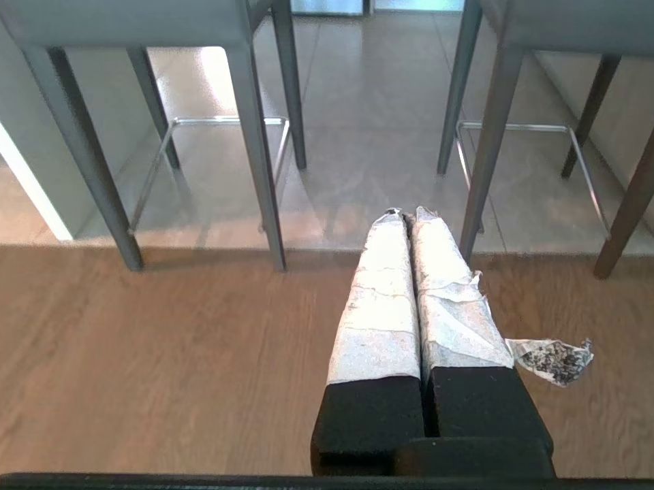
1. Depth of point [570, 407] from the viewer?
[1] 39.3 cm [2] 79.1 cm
2
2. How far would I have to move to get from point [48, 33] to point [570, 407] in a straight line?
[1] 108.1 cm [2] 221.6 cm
1
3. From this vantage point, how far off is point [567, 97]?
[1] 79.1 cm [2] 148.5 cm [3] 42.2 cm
2
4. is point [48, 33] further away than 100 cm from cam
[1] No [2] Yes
1
